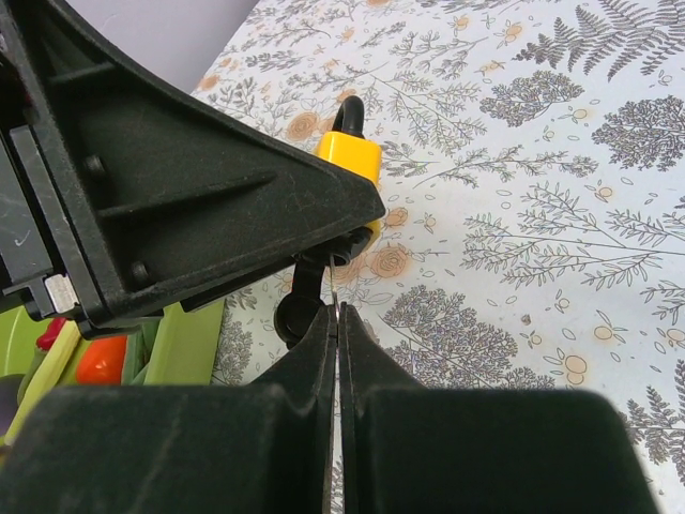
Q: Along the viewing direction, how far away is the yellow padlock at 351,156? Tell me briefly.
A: Measured from the camera, the yellow padlock at 351,156 is 145 millimetres away.
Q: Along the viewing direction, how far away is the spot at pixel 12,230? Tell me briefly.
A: Measured from the camera, the spot at pixel 12,230 is 102 millimetres away.
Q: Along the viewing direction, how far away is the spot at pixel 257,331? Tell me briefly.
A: Measured from the camera, the spot at pixel 257,331 is 347 millimetres away.
